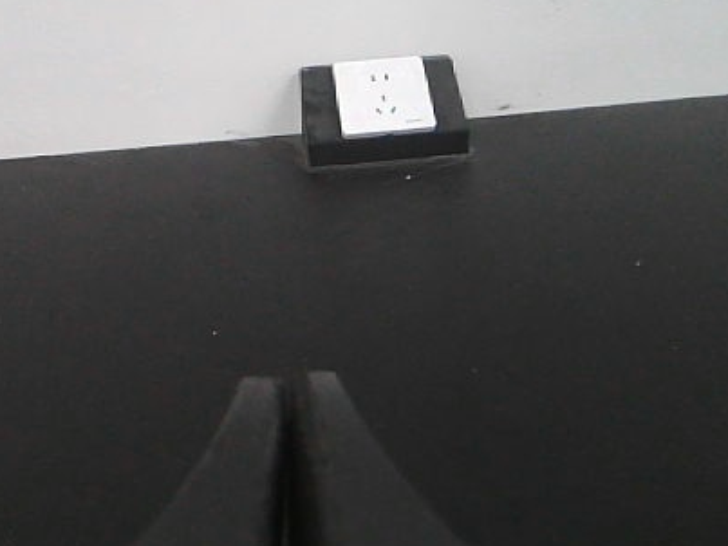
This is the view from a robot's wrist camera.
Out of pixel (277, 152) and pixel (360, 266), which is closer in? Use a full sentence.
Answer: Between pixel (277, 152) and pixel (360, 266), the one that comes first in depth is pixel (360, 266).
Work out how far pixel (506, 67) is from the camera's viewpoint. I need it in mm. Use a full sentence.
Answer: The estimated depth of pixel (506, 67) from the camera is 878 mm.
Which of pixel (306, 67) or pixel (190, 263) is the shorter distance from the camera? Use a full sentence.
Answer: Between pixel (306, 67) and pixel (190, 263), the one more in the foreground is pixel (190, 263).
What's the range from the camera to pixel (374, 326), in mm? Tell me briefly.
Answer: Pixel (374, 326) sits 574 mm from the camera.
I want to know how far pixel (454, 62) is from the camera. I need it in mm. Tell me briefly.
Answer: The image puts pixel (454, 62) at a depth of 868 mm.
